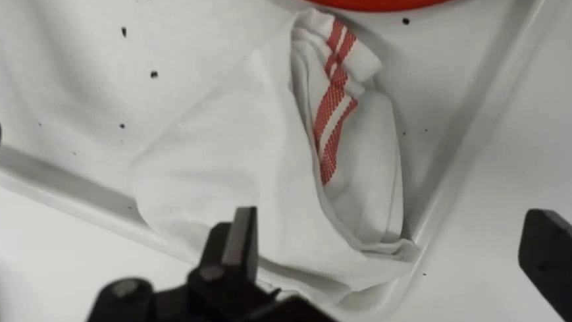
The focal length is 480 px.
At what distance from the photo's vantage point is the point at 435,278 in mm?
337

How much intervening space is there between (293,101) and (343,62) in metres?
0.038

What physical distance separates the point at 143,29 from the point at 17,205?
5.98 inches

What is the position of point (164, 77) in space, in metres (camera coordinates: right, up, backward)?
(-0.078, 0.054, -0.313)

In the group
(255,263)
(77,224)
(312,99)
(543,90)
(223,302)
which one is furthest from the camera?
(77,224)

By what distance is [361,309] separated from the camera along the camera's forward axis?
0.321 m

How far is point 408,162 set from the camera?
318 millimetres

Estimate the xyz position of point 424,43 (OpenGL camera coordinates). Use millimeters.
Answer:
(87, 74, -303)

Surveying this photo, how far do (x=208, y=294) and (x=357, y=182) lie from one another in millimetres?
198

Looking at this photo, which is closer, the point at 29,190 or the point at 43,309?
the point at 29,190

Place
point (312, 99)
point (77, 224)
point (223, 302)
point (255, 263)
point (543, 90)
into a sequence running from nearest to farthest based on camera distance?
1. point (223, 302)
2. point (255, 263)
3. point (312, 99)
4. point (543, 90)
5. point (77, 224)

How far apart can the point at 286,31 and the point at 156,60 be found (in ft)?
0.299

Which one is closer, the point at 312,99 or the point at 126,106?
the point at 312,99

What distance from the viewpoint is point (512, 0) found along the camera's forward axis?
0.965 ft

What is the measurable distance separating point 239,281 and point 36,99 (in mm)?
267

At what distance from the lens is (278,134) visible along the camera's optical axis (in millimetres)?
279

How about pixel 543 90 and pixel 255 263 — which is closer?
pixel 255 263

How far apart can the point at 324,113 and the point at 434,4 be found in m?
0.094

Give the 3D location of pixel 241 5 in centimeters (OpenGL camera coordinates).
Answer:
(-2.8, 9.6, -30.1)

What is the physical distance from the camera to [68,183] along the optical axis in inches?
12.78

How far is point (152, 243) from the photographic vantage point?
12.68 inches

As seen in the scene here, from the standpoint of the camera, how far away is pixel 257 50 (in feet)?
0.971

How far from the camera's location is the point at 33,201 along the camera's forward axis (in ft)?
1.104
